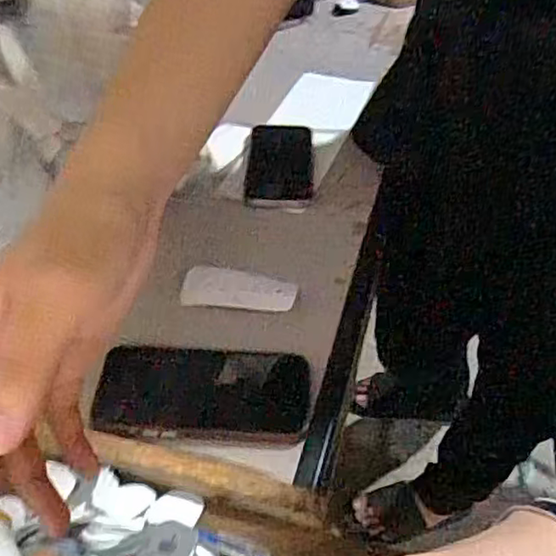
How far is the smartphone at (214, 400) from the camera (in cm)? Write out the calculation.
Opposite edges: (94, 390), (311, 402)
True size across the line of sight: about 16.8 cm
Size in pixels = sqrt((311 - 94)^2 + (402 - 390)^2) = 217 px
Focal length: about 630 px
Distance from the camera = focal length * true size / size in pixels = 630 * 16.8 / 217 = 48.8 cm
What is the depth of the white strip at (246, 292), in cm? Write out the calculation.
Opposite edges: (181, 285), (298, 294)
True size across the line of sight: about 10.8 cm
Size in pixels = sqrt((298 - 181)^2 + (294 - 285)^2) = 117 px
Distance from the camera = focal length * true size / size in pixels = 630 * 10.8 / 117 = 58.2 cm
